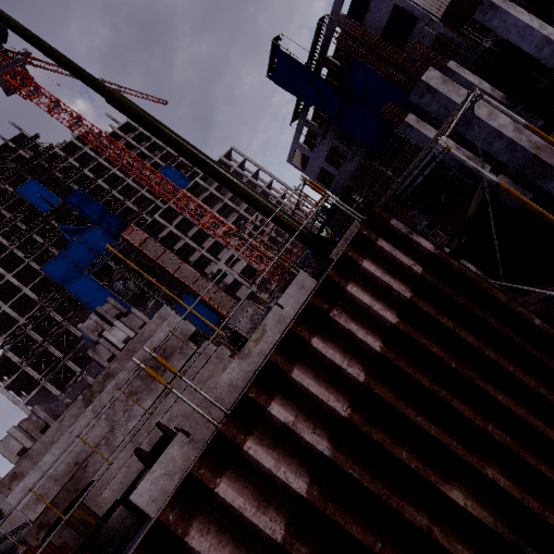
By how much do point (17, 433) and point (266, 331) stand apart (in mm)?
4893

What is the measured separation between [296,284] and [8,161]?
8943 centimetres

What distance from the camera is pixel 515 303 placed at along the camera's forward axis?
5.71 metres

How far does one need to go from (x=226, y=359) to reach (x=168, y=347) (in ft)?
4.13

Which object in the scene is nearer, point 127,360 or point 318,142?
point 127,360

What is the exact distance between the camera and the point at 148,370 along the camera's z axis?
4631mm

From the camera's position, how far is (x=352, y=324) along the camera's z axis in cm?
503

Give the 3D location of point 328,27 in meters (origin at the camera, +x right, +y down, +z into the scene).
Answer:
(4.24, -20.65, 27.13)

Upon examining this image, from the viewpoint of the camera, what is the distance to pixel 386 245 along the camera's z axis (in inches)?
220

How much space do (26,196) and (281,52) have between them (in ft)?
202

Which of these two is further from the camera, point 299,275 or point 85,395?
point 85,395

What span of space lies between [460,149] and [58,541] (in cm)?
1694

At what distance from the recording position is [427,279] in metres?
5.50

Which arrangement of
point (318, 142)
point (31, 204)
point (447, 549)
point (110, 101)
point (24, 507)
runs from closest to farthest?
point (447, 549) < point (24, 507) < point (110, 101) < point (318, 142) < point (31, 204)

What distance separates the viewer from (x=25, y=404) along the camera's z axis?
187ft

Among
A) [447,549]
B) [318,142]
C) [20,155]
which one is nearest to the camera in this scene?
[447,549]

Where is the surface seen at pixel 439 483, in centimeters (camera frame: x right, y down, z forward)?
(207, 261, 452)

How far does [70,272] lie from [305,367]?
235ft

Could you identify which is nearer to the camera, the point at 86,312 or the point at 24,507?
the point at 24,507

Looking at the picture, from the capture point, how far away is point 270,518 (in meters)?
4.15

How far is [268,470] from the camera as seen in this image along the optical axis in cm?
430

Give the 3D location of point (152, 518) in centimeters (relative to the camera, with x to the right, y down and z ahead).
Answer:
(-142, 279, 437)

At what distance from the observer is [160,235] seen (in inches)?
2864
